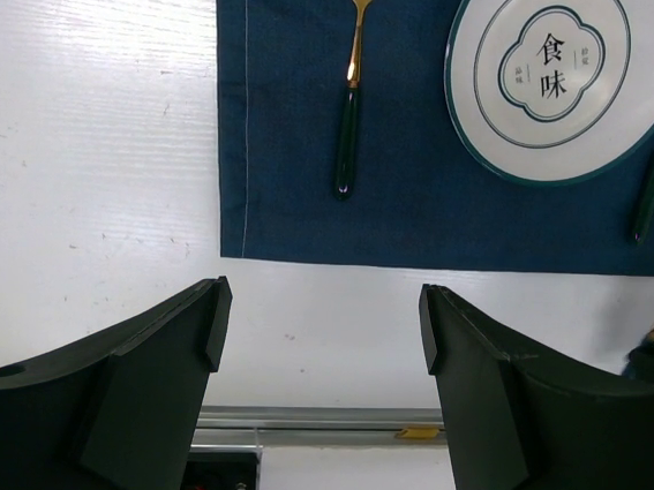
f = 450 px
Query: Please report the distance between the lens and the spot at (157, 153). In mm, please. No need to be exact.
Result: I'd estimate 331 mm.
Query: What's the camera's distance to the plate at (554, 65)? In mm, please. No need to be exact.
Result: Roughly 320 mm.
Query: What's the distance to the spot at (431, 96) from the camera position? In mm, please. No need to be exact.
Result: 324 mm from the camera.
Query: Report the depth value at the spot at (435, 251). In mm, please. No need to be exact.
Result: I'd say 379 mm.
